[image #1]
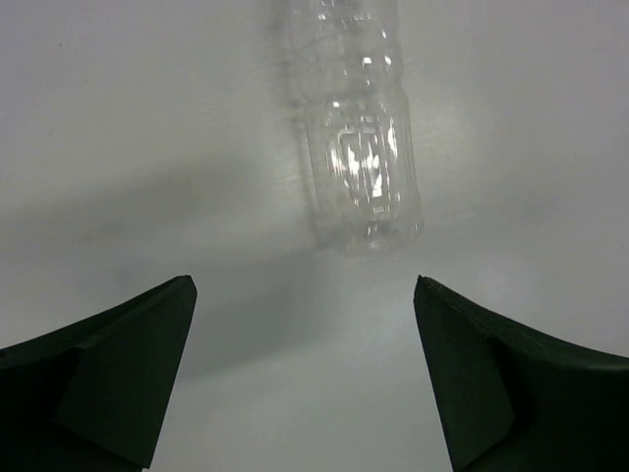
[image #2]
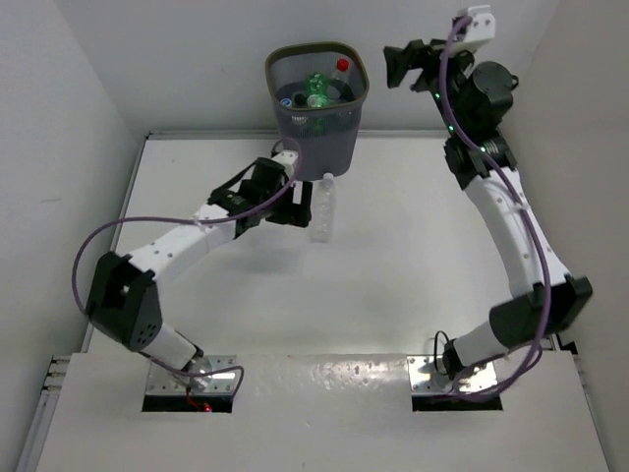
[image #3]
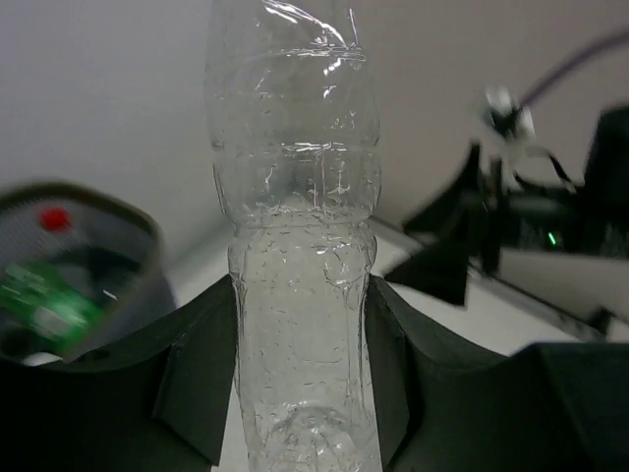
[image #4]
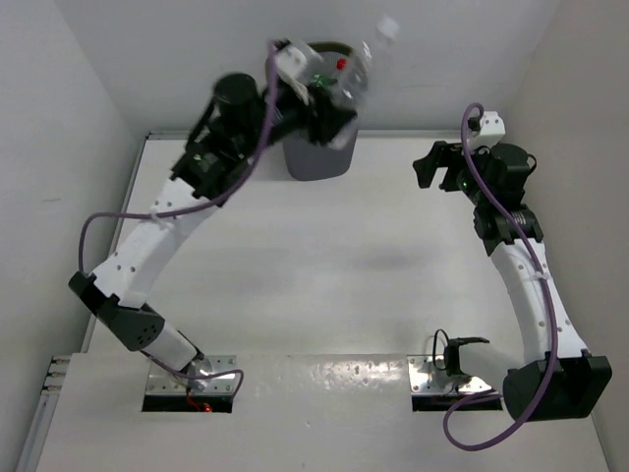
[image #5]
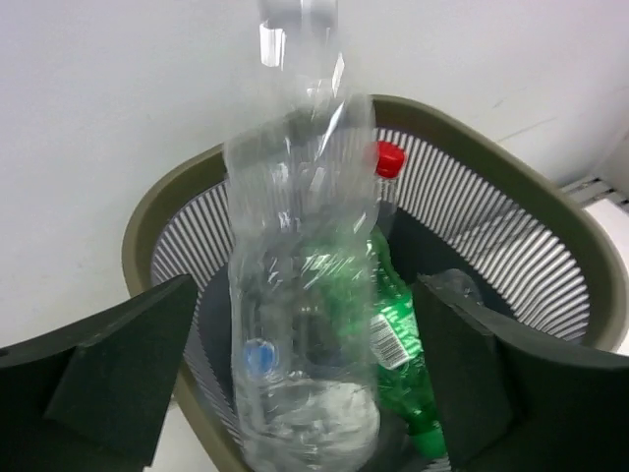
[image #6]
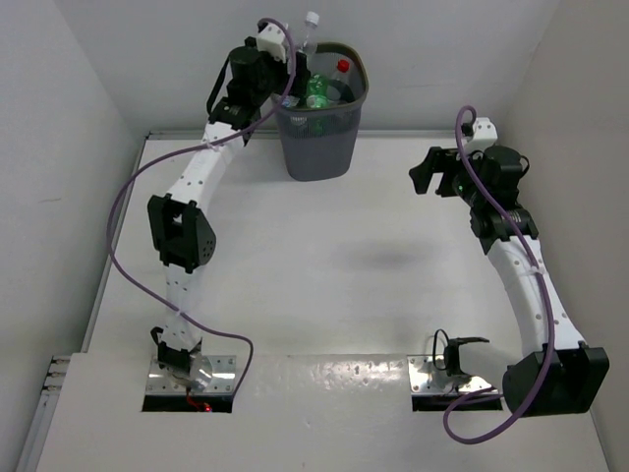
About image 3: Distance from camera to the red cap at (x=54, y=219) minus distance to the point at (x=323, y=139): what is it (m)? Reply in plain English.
It's 0.336 m farther away.

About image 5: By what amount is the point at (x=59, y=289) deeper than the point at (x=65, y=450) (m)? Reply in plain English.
My estimate is 0.278 m.

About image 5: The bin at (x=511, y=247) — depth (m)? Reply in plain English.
Its depth is about 0.285 m.

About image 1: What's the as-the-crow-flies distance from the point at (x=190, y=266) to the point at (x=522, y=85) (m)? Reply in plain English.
Straight line: 0.266 m.

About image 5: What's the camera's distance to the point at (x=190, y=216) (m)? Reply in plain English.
0.278 m, roughly.

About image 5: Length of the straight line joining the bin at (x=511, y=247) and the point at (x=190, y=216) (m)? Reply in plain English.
Close to 0.238 m.

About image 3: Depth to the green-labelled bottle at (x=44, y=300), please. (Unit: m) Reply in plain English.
About 0.410 m from the camera.

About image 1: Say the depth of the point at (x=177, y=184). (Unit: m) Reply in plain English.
About 0.250 m.

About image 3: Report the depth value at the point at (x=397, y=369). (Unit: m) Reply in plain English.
I'd estimate 0.077 m.

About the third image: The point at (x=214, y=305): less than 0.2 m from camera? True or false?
True

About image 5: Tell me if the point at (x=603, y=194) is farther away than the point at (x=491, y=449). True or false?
True

